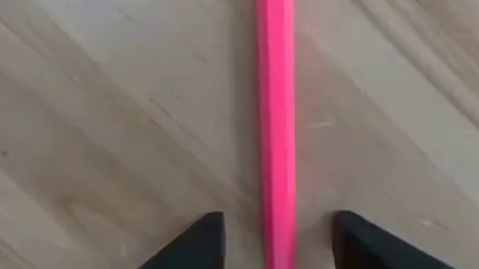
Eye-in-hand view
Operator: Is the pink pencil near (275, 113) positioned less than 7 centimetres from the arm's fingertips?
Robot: Yep.
